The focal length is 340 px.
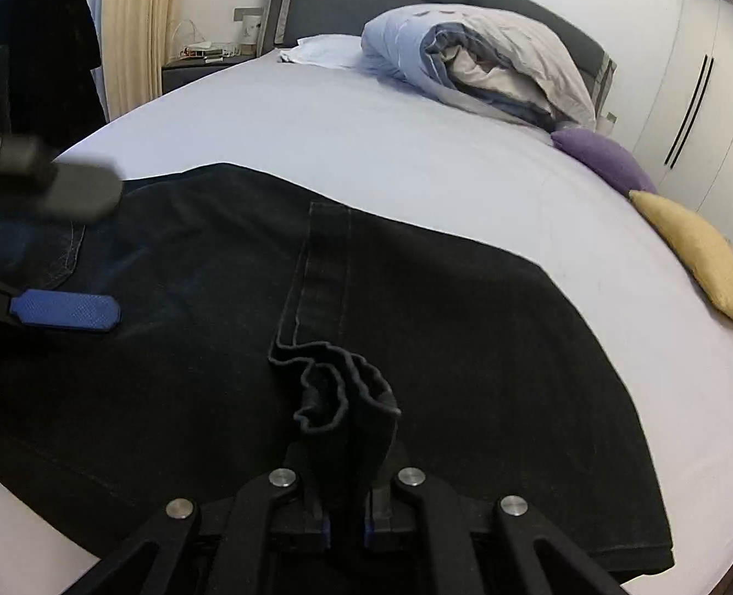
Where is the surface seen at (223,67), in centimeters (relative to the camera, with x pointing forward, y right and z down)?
(115.2, -60.5, -104.9)

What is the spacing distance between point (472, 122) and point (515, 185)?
0.32m

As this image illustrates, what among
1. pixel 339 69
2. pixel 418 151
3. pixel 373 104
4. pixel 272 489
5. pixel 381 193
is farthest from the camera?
pixel 339 69

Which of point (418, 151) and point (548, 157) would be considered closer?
point (418, 151)

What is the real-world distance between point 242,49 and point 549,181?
1594 millimetres

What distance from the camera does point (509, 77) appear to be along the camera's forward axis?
0.77 m

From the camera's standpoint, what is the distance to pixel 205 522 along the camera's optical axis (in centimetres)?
6.4

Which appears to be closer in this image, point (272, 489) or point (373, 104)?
point (272, 489)

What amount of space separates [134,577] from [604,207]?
771 millimetres

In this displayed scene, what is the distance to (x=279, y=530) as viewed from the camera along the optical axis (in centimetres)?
6.6

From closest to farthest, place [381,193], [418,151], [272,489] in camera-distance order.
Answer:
[272,489]
[381,193]
[418,151]

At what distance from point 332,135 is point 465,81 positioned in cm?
54.4

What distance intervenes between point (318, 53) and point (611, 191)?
1046 millimetres

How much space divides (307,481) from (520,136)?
2.856 feet

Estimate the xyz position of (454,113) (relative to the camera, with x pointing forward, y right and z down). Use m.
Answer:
(0.714, 0.217, -0.448)

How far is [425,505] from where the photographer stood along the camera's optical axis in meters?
0.07

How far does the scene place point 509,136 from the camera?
0.67 metres

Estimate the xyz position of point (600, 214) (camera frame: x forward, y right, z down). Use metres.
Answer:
(0.505, 0.437, -0.162)

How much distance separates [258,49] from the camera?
1.26 metres

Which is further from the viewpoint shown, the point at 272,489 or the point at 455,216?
the point at 455,216

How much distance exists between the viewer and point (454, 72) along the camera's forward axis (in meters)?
0.71

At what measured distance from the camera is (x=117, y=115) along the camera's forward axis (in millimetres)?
1013

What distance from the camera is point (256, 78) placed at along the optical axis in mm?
661
